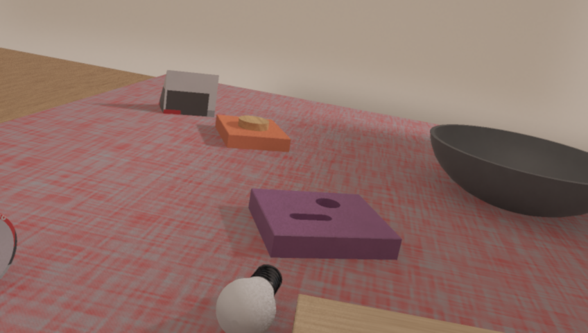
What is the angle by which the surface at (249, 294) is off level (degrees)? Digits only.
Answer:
30
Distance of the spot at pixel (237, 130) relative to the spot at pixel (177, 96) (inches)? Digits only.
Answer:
3.6
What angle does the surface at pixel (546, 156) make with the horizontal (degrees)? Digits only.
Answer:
61
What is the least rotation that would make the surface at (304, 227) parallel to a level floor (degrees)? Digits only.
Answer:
0
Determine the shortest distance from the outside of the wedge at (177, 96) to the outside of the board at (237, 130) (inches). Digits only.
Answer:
1.3
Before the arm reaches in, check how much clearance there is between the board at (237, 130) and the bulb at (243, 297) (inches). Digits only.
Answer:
8.2
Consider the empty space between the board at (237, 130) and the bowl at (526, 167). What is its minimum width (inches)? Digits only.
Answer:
4.2
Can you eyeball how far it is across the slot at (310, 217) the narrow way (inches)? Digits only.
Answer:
0.3
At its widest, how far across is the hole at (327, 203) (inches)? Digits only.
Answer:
0.6
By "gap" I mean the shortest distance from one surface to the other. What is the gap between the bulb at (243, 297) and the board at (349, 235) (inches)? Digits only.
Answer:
1.4
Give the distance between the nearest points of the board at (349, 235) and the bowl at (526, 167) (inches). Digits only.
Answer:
3.2
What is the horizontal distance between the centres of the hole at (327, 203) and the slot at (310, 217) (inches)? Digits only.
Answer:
1.0
